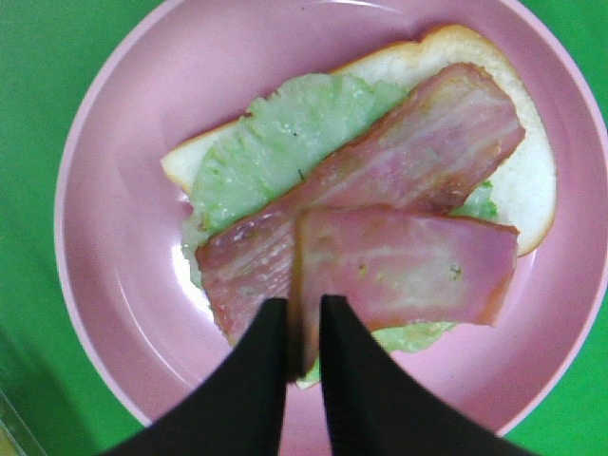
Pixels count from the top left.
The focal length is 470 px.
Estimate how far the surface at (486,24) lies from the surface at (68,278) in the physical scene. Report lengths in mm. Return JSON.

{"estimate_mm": 176}

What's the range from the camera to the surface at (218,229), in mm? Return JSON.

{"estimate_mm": 172}

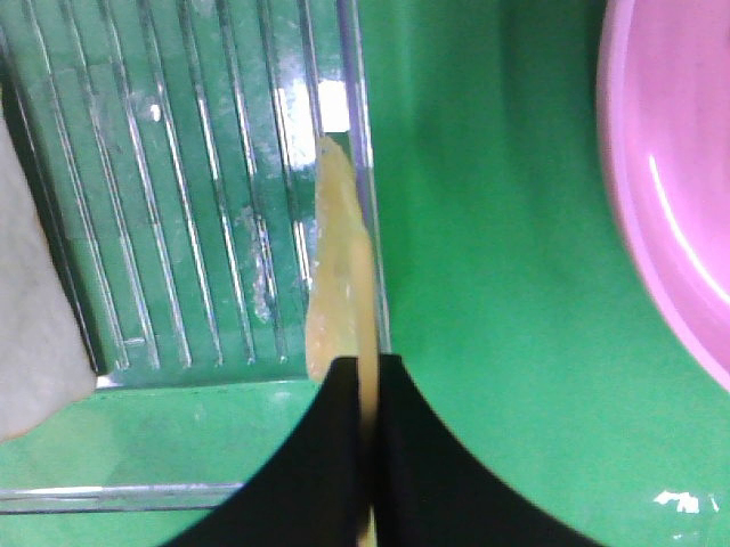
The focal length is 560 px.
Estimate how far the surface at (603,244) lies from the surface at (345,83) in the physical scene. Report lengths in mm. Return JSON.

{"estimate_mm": 90}

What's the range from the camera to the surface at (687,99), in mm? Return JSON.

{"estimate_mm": 149}

